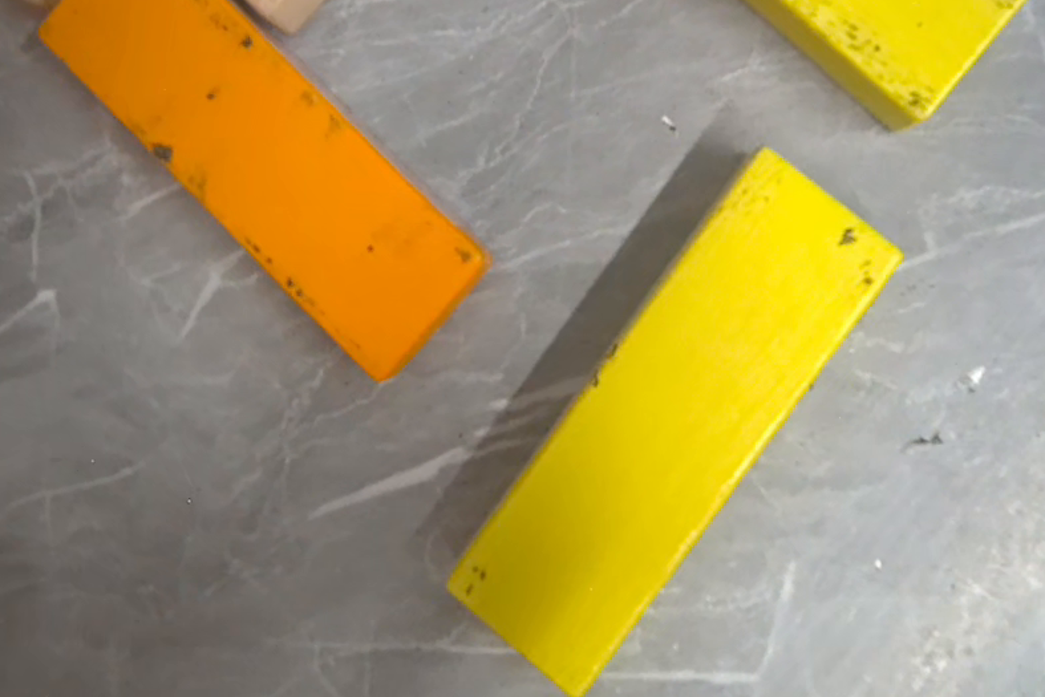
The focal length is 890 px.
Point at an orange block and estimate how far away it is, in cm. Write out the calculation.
Pixel: (264, 161)
Opposite edges: (203, 203), (317, 89)
Size in the image = sqrt((317 - 203)**2 + (203 - 89)**2) = 161 px
Actual size ~ 2.8 cm
Distance from the camera = focal length * actual size / size in the image = 890 * 2.8 / 161 = 15.5 cm
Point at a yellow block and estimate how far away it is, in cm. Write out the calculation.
Pixel: (676, 420)
Opposite edges: (509, 642), (833, 200)
Size in the image = sqrt((833 - 509)**2 + (642 - 200)**2) = 548 px
Actual size ~ 8.9 cm
Distance from the camera = focal length * actual size / size in the image = 890 * 8.9 / 548 = 14.5 cm
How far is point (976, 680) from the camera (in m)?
0.16
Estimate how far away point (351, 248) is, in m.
0.15
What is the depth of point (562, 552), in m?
0.15
